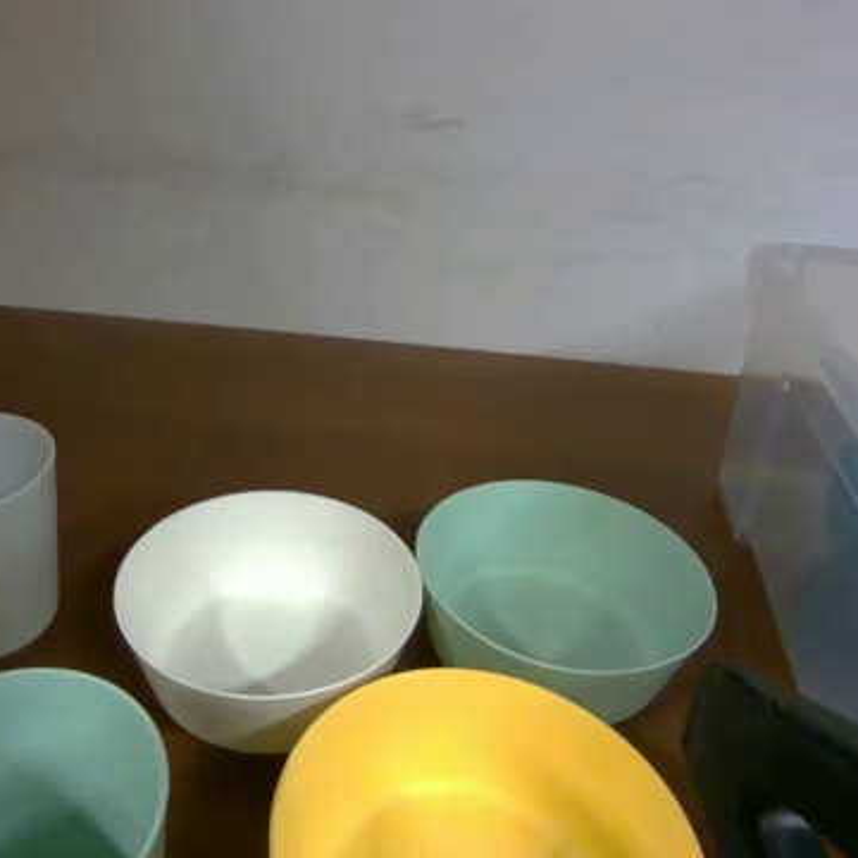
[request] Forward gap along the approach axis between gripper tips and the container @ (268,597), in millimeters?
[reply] Approximately 213 mm
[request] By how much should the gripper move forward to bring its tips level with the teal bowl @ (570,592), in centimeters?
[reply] Approximately 22.5 cm
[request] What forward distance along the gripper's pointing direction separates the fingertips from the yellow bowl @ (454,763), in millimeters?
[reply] Approximately 118 mm
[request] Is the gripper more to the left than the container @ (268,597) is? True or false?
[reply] False
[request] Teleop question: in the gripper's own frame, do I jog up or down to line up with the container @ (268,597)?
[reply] Down
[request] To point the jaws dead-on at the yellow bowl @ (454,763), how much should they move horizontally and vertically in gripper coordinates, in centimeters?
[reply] Right: 4.4 cm and down: 14.8 cm
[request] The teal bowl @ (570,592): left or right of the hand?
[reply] Right
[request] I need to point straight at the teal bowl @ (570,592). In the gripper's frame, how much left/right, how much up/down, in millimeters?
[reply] Right: 115 mm and down: 158 mm
